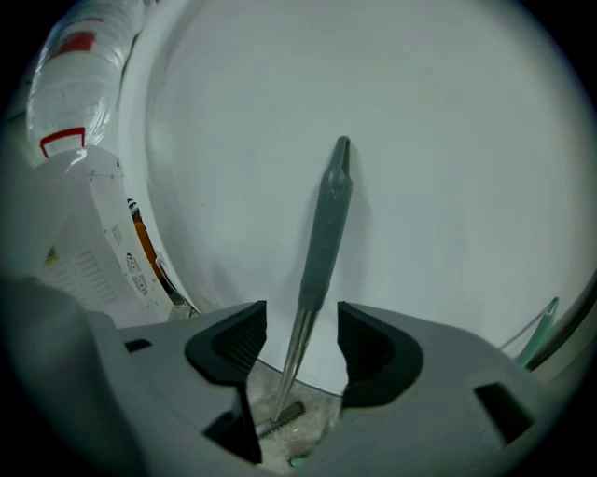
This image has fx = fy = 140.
The picture puts pixel column 276, row 160 at a depth of 4.1 inches.
The camera is separated from pixel column 389, row 209 by 3.4 inches.
The depth of pixel column 388, row 298 is 4.4 inches.
The z-distance from the camera to pixel column 318, row 154 is 3.5 inches.
Between pixel column 417, row 305 and pixel column 246, row 280, the one that lies farther from the camera is pixel column 246, row 280.
The distance from the camera to pixel column 325, row 130 is 3.2 inches.
